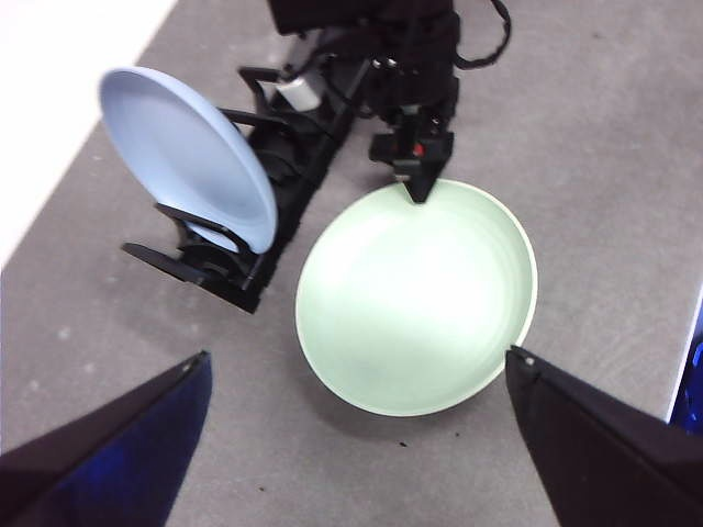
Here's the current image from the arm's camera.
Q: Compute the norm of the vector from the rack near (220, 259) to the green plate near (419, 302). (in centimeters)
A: 21.0 centimeters
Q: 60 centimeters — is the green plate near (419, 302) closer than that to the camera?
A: yes
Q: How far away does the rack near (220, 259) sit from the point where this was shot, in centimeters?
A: 49.9 centimeters
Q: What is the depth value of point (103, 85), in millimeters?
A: 429 millimeters
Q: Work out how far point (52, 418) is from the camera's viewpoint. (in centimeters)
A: 53.8 centimeters
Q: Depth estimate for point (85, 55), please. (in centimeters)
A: 71.5 centimeters
